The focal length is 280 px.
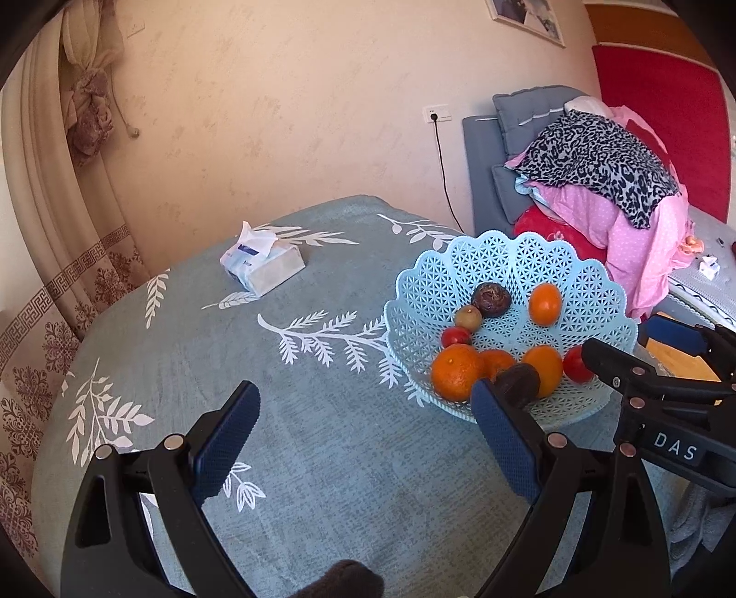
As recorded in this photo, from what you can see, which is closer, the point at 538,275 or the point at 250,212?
the point at 538,275

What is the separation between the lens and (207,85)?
731 millimetres

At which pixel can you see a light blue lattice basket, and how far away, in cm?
(594, 280), 20.3 cm

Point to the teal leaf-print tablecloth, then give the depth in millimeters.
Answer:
(322,460), 190 millimeters

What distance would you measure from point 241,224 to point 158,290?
68.4cm

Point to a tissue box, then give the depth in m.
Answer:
[265,264], 0.378 m

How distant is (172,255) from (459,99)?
1.62m

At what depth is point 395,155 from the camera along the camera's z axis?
3.994ft

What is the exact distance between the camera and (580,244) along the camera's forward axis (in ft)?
3.23

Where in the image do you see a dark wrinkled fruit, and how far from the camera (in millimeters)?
(520, 384), 152 millimeters

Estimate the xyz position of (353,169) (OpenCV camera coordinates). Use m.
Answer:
(-0.051, -0.604, 1.169)

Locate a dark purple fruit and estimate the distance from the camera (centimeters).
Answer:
(492, 298), 25.0 centimeters

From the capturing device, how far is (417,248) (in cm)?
39.7

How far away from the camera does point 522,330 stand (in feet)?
0.78

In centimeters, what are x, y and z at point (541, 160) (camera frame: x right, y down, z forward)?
(89.0, -72.6, 109.4)

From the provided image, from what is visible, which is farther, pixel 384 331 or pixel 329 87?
pixel 329 87

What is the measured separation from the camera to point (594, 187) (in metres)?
0.80

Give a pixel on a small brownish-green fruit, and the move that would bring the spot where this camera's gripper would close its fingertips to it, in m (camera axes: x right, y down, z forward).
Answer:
[468, 317], offset (0.093, -0.023, 0.112)

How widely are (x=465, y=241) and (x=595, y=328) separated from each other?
0.16m

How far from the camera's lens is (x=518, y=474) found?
0.208 feet

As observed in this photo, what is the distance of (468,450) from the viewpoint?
17.2 cm

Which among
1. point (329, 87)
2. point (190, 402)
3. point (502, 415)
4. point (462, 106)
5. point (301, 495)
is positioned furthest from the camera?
point (462, 106)

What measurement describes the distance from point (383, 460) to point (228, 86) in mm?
1261
